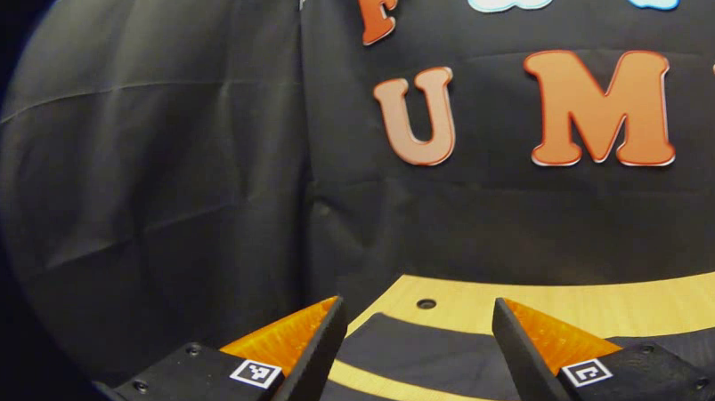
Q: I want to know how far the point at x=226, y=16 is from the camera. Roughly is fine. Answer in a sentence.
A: That's 80 cm.
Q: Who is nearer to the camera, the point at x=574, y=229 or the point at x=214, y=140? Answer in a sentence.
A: The point at x=574, y=229 is closer to the camera.
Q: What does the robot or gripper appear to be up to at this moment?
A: Nothing obvious; its jaws are empty
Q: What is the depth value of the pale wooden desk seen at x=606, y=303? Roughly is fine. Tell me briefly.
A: 47 cm.
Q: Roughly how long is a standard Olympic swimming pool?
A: 50 metres
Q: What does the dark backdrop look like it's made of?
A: It looks like a black fabric or thin sheet with creases in it.
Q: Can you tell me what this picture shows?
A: A gripper with two black and orange jaws points toward a pale wood-look surface with a dark covering, in front of a creased black backdrop decorated with colourful letters.
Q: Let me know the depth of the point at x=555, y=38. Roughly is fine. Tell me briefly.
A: About 49 cm from the camera.
